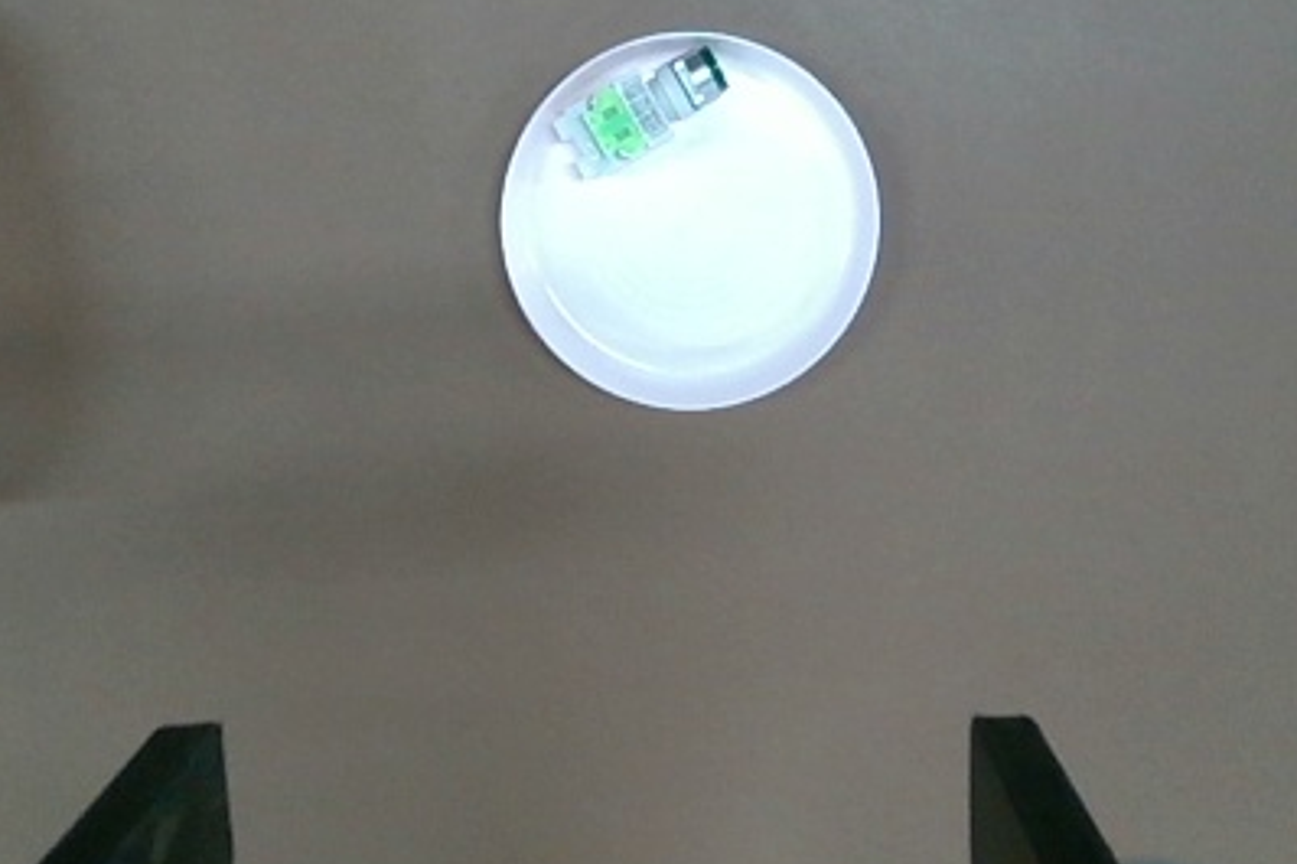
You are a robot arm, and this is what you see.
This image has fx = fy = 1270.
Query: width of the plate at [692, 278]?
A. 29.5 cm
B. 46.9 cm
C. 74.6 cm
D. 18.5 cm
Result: D
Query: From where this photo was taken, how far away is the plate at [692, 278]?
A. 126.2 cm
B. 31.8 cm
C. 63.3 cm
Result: C
